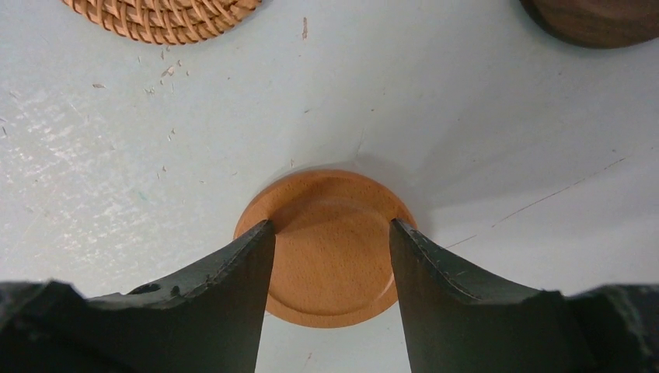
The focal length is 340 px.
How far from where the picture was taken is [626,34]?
12.0 cm

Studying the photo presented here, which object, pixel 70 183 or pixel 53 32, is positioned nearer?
pixel 53 32

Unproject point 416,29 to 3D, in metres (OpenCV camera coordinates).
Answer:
(0.031, -0.059, 0.124)

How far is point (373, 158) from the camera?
0.476ft

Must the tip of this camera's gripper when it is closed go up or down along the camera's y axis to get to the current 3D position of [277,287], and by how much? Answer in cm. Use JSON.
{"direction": "down", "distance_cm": 3.2}

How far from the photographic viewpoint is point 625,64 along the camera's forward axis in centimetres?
13.1

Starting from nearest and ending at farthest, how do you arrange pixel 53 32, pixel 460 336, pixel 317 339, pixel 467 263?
pixel 460 336, pixel 467 263, pixel 53 32, pixel 317 339

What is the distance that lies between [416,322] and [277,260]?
3.11 inches

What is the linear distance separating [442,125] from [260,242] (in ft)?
0.286

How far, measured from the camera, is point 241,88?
13.1 centimetres

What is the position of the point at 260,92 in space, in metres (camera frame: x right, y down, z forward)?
(-0.028, -0.038, 0.132)

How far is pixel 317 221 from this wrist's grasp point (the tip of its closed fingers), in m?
0.007

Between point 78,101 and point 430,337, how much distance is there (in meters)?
0.154

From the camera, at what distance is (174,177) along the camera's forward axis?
5.80 inches

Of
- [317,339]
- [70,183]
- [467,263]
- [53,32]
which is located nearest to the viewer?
[467,263]

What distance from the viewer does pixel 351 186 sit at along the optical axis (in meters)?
0.145

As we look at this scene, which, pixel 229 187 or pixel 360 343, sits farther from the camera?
pixel 360 343

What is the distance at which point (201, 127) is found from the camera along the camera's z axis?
138mm

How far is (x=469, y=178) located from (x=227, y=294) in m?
0.115

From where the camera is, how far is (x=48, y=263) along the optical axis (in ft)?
0.547

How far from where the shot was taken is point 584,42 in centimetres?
12.1

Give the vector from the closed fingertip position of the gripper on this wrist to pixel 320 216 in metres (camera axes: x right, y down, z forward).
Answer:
(-0.005, -0.004, 0.000)

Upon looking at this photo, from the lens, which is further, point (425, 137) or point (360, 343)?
point (360, 343)

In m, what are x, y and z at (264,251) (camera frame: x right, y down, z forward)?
(-0.025, 0.024, 0.125)

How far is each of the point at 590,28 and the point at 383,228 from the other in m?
0.108

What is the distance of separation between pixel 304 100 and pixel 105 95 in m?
0.079

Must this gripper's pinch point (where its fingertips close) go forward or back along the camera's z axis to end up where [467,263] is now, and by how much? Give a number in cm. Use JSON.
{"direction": "back", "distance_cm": 5.4}
